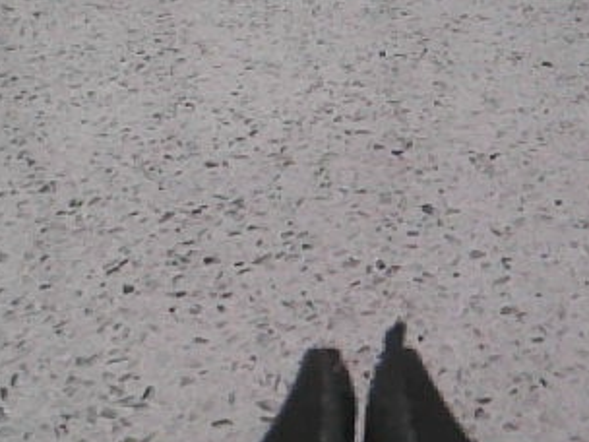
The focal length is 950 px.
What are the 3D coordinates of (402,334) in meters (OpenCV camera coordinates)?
(0.020, 0.021, 0.175)

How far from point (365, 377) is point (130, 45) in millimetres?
194

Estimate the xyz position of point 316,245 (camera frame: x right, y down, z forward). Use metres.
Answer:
(0.005, 0.005, 0.205)

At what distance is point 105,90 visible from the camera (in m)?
0.259

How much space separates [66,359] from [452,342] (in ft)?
0.236

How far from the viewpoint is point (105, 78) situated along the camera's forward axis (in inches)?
10.37

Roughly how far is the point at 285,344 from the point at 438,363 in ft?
0.096

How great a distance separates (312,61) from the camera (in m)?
0.264

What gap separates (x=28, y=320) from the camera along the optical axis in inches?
7.60

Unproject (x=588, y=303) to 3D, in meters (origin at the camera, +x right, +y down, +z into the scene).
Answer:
(0.058, 0.016, 0.186)

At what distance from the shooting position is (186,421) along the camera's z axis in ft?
0.562

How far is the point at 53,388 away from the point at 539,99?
13.8cm

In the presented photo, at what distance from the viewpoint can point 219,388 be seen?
0.177 metres

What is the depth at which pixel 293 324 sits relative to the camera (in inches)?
7.39

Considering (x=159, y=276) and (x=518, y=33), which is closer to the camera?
(x=159, y=276)

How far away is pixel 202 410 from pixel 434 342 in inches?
1.75

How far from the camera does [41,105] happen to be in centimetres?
25.5

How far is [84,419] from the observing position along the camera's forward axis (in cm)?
17.3

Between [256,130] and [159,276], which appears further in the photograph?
[256,130]

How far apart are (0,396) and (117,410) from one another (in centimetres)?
2.2

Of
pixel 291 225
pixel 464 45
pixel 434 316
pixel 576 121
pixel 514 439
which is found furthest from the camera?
pixel 464 45

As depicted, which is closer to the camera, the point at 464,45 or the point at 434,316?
the point at 434,316

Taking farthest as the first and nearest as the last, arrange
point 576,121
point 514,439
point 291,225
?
point 576,121 > point 291,225 > point 514,439
